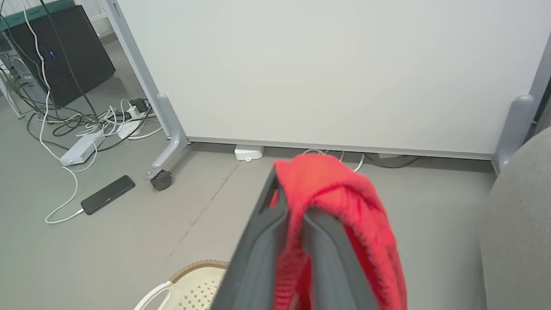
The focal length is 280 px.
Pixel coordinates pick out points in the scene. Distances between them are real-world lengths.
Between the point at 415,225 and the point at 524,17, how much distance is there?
46.1cm

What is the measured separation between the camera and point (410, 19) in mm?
521

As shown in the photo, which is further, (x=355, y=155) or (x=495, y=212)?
(x=355, y=155)

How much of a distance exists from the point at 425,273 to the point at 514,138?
37.6cm

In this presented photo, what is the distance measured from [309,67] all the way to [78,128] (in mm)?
1289

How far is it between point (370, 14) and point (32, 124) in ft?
6.08

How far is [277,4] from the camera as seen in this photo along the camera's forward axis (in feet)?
1.95

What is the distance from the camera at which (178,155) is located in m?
1.04

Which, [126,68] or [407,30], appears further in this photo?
[126,68]

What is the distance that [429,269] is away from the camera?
531 millimetres

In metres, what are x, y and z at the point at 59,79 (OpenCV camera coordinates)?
(-1.281, -0.447, 1.698)

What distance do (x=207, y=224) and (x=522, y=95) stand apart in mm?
794

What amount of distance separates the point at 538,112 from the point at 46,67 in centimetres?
219.6

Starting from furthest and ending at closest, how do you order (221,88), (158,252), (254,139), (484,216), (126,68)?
(126,68)
(254,139)
(221,88)
(158,252)
(484,216)

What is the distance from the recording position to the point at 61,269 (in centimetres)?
72.8

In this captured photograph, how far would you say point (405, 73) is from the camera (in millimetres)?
588

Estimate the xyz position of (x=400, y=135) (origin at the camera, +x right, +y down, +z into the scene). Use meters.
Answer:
(0.320, -0.050, 0.690)

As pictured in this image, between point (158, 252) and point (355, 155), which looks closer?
point (158, 252)

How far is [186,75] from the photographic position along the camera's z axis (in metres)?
0.81

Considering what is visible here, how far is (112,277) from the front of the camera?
67.8cm

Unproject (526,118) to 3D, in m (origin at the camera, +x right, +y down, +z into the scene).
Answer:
(0.543, -0.080, 0.548)

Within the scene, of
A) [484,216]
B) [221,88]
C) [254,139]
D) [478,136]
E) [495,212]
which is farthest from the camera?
[254,139]

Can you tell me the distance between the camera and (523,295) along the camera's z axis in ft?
0.86
